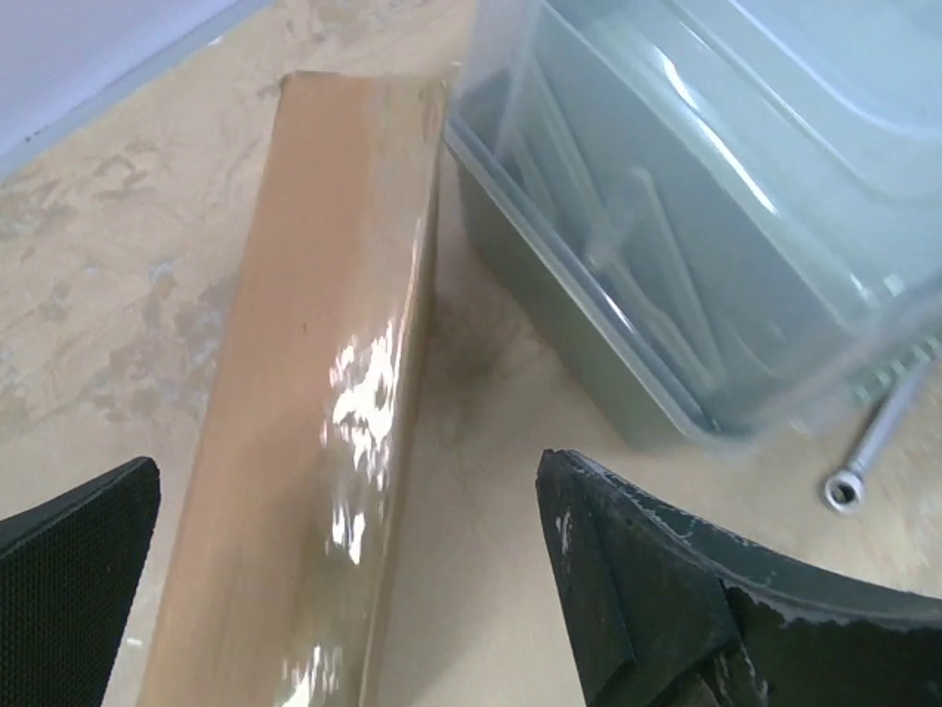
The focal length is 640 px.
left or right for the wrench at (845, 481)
right
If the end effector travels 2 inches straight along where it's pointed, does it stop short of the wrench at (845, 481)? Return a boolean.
true
